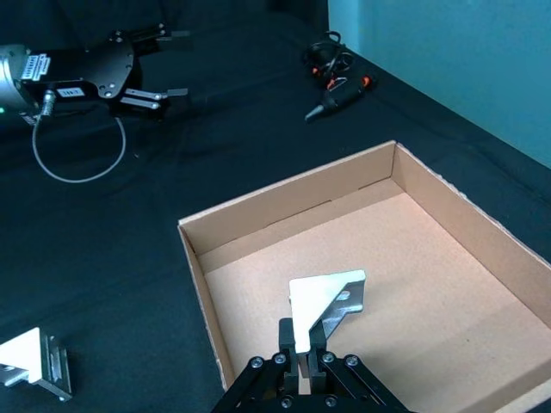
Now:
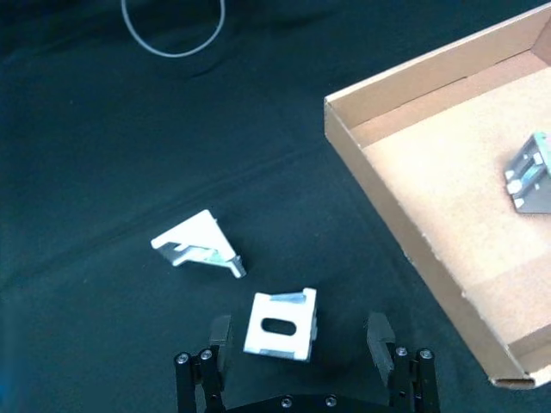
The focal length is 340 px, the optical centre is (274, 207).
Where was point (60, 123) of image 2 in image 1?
out of view
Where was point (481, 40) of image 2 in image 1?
[329, 171]
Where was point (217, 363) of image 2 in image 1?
on the gripper
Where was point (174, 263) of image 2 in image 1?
[6, 384]
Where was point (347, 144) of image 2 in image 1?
[192, 264]
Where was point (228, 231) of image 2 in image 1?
[74, 347]
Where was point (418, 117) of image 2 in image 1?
[280, 237]
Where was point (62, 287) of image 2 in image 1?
out of view
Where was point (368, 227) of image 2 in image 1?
[204, 348]
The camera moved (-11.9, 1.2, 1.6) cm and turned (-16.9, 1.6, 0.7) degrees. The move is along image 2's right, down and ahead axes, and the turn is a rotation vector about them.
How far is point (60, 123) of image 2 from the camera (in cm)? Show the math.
In image 1: out of view, so can't triangulate
Estimated depth ≈ 31.2 cm
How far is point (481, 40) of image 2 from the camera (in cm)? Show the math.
In image 1: (329, 171)
Lens distortion: small
With the camera's turn undone = (329, 171) rotated by (16.9, -1.6, -0.7) degrees = (322, 63)
Disparity in x = 322 - 481 = -159 px
Pixels from centre = 322 - 274 = 48 px
Depth = (focal length × move right - pixels from centre × move ahead) / disparity = (340 × (-11.9) - 48 × 1.6) / (-159) = (-4046 - 76.8) / (-159) = -4122.8 / (-159) = 25.9 cm
